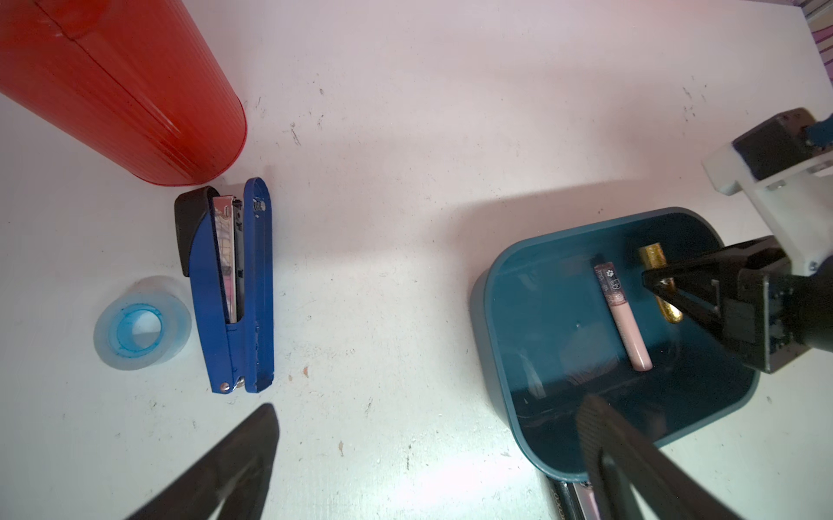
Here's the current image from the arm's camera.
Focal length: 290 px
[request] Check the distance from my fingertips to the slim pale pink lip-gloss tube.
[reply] roughly 29cm
